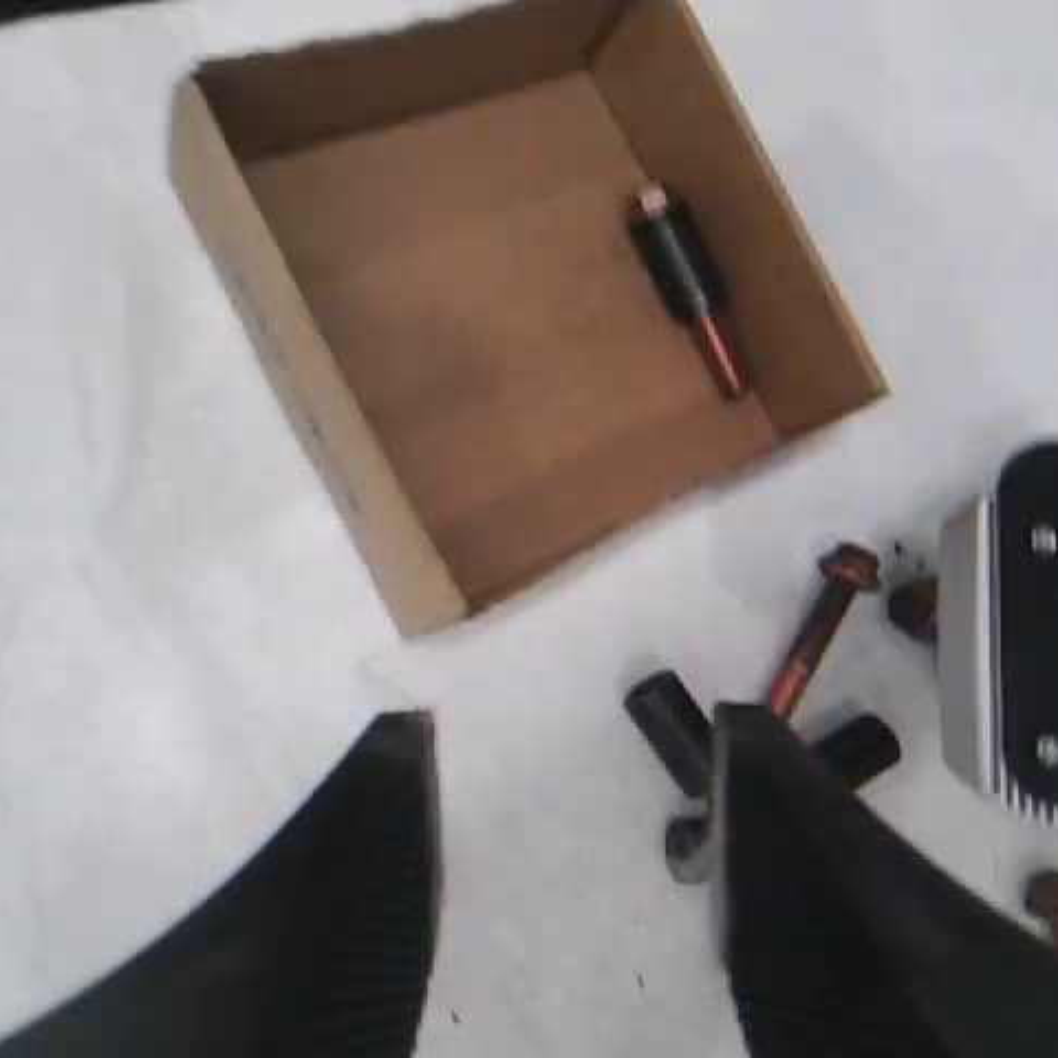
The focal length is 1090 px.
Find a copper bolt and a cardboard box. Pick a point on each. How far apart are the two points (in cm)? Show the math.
Copper bolt: at (851, 567), depth: about 34.0 cm
Cardboard box: at (406, 197), depth: about 32.8 cm
Gap in the image plane: about 17.7 cm
Depth gap = 34.0 - 32.8 = 1.2 cm
Distance = sqrt(gap in the image plane^2 + depth gap^2) = sqrt(17.7^2 + 1.2^2) = 17.7 cm
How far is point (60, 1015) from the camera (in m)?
0.066
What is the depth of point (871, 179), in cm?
40.0
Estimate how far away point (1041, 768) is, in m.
0.222
